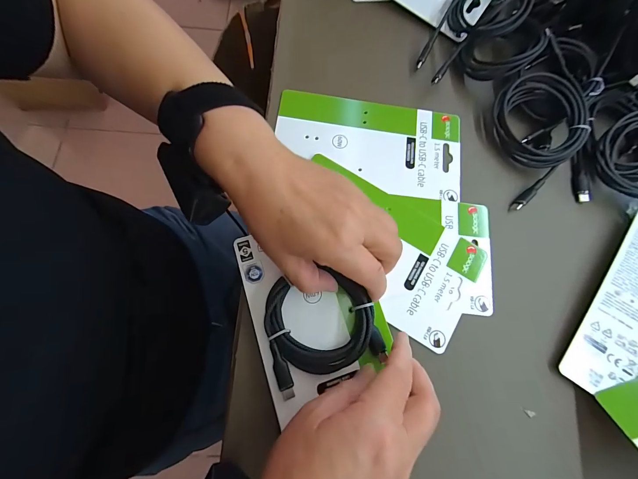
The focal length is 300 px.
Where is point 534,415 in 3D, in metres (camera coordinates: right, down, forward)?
(0.167, 0.137, 0.234)

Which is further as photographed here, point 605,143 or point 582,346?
point 605,143

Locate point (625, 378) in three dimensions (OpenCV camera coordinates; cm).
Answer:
(23.8, 10.8, 23.4)

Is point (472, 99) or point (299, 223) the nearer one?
point (299, 223)

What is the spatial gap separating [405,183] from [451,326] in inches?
5.20

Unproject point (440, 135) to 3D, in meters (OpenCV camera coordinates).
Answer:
(0.120, -0.103, 0.296)

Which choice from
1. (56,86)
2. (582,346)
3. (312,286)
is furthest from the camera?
(56,86)

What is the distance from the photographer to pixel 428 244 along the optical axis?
266 millimetres

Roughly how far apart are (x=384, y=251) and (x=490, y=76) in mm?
236

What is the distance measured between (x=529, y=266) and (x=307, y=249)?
21.6 cm

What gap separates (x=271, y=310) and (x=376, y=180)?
150 millimetres

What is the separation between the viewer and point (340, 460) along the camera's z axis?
14.2 cm

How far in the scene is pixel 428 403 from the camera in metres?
0.179

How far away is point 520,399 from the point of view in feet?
0.791

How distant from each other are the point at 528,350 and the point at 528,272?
6.8 centimetres

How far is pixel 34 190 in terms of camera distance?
233 millimetres

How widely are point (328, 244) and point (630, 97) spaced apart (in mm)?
366

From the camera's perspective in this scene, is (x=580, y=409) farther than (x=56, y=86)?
No

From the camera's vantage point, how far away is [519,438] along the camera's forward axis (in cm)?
22.9

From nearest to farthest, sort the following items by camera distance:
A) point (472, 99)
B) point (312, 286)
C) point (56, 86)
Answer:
point (312, 286) < point (472, 99) < point (56, 86)

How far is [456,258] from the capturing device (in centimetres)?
26.3

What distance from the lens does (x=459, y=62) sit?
1.033 feet

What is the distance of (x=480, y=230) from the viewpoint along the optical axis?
0.272m
